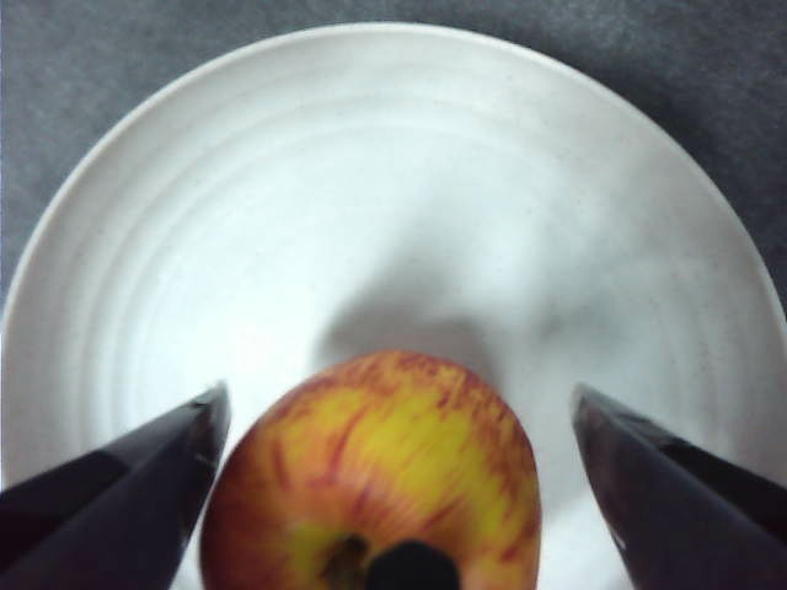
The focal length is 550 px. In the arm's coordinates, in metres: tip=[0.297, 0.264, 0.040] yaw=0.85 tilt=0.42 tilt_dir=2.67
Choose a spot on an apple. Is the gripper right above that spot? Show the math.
Apple: pixel (380, 481)
Spot straight below the gripper: (402, 400)
Gap right in the image ≈ 0.000 m
Gap up in the image ≈ -0.008 m
Image right, in the arm's axes = (cos(yaw), sin(yaw)) = (cos(0.85), sin(0.85)) = (0.660, 0.751)
Image up, in the arm's axes = (-sin(yaw), cos(yaw)) = (-0.751, 0.660)
Move = gap right × image right + gap up × image up = 0.000 × (0.660, 0.751) + (-0.008) × (-0.751, 0.660) = (0.006, -0.005) m
New position = tip + move = (0.297, 0.264) + (0.006, -0.005) = (0.303, 0.259) m
Length of the move = √(0.006² + (-0.005)²) = 0.008 m
Lined up (within 0.02 m)? 0.008 < 0.02, so yes
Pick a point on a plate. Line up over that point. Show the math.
Plate: pixel (394, 221)
Spot straight below the gripper: (402, 400)
Gap right in the image ≈ -0.006 m
Gap up in the image ≈ 0.046 m
Image right, in the arm's axes = (cos(yaw), sin(yaw)) = (cos(0.85), sin(0.85)) = (0.660, 0.751)
Image up, in the arm's axes = (-sin(yaw), cos(yaw)) = (-0.751, 0.660)
Move = gap right × image right + gap up × image up = -0.006 × (0.660, 0.751) + 0.046 × (-0.751, 0.660) = (-0.039, 0.026) m
New position = tip + move = (0.297, 0.264) + (-0.039, 0.026) = (0.258, 0.290) m
Length of the move = √((-0.039)² + 0.026²) = 0.047 m
Lined up already (within 0.02 m)? 0.047 ≥ 0.02, so no
